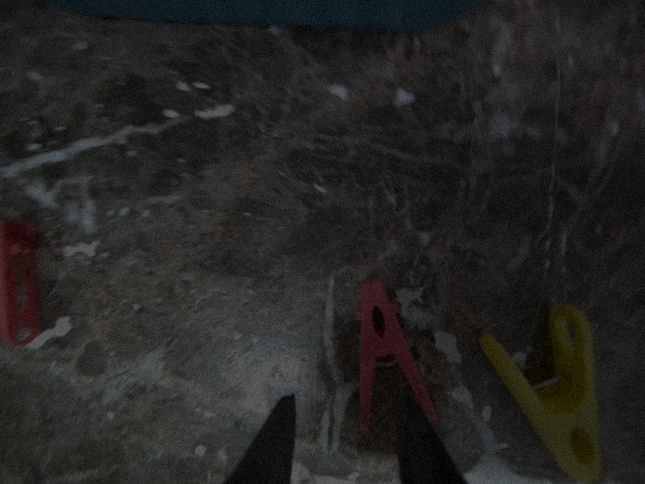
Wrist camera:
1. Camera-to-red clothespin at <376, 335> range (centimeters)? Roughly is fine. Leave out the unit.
10
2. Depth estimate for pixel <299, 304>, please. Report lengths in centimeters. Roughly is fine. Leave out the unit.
12
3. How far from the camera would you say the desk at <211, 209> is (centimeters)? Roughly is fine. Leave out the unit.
13
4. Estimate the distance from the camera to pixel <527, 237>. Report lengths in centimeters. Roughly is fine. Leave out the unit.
10
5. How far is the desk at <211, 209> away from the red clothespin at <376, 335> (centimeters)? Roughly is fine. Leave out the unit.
9
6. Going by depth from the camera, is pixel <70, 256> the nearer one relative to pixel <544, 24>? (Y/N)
N
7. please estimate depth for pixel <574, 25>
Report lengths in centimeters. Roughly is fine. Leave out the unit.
10
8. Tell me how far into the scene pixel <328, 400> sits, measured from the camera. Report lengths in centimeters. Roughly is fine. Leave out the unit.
12
